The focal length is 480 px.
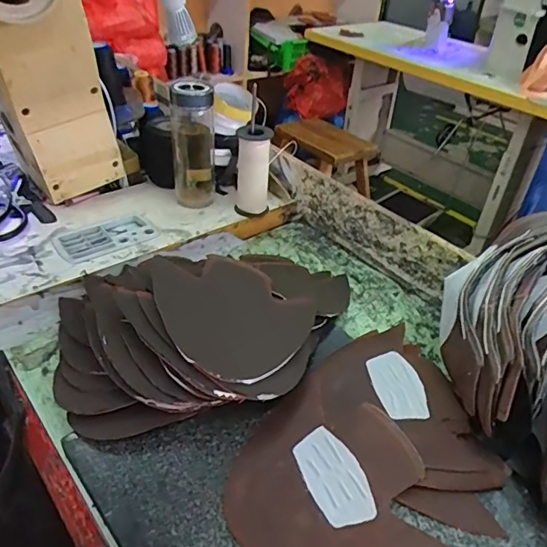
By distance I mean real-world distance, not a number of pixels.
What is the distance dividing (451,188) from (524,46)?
0.74 m

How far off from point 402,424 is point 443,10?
1.60 m

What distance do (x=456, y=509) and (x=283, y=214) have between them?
547 millimetres

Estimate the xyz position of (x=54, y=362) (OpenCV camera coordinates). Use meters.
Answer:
(-0.256, 0.104, 0.562)

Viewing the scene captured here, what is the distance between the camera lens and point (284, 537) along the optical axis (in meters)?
0.41

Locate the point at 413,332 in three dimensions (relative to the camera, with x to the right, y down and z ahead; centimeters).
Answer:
(19.3, 8.2, 66.2)

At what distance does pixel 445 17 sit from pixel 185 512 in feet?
5.77

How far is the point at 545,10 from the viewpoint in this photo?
138.3 cm

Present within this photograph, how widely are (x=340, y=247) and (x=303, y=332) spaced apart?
0.28m

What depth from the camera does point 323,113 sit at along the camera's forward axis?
2063 mm

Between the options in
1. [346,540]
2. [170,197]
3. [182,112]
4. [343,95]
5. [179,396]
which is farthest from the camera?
[343,95]

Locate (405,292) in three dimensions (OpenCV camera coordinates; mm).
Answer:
(204, 29, 741)

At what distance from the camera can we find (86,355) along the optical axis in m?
0.54

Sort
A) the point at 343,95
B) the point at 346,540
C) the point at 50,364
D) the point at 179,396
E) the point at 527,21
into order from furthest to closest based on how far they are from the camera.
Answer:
the point at 343,95 > the point at 527,21 > the point at 50,364 > the point at 179,396 > the point at 346,540

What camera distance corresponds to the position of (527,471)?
47.2 cm

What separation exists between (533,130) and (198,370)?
5.080 ft

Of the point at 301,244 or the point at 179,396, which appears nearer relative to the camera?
the point at 179,396

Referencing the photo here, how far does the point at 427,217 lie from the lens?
6.776 feet

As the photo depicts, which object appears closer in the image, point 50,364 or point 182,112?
point 50,364

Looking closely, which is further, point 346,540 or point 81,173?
point 81,173

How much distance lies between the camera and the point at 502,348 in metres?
0.49

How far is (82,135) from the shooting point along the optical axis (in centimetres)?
72.5

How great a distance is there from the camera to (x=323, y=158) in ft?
5.25
